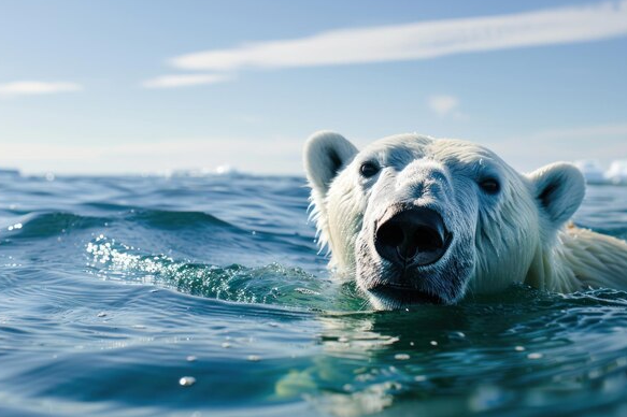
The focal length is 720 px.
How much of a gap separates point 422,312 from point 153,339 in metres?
1.51

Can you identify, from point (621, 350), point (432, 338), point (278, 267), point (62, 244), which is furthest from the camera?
point (62, 244)

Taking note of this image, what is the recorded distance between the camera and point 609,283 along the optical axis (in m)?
5.38

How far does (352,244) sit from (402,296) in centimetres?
106

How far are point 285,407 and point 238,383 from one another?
0.41 metres

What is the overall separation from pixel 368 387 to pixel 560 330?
4.45ft

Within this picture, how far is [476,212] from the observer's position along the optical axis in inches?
172

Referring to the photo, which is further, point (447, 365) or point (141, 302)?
point (141, 302)

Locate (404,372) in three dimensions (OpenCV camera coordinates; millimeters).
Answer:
(379, 680, 2988)

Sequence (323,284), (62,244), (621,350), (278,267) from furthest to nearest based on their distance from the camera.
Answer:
(62,244) → (278,267) → (323,284) → (621,350)

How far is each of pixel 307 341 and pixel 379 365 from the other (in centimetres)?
67

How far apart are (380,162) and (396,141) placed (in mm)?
286

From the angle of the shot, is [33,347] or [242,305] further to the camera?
[242,305]

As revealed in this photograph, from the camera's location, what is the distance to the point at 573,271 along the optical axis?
5.45m

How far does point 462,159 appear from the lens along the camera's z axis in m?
4.60

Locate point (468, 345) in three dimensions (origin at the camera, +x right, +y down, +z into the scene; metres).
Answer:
(0.74, 0.65, 3.44)

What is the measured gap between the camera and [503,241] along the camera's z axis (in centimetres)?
461

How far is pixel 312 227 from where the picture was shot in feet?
38.4

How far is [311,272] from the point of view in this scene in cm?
718

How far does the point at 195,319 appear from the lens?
175 inches

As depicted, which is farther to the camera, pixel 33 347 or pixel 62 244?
pixel 62 244

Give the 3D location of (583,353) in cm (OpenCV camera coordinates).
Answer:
(116, 62, 311)

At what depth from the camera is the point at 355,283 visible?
511cm
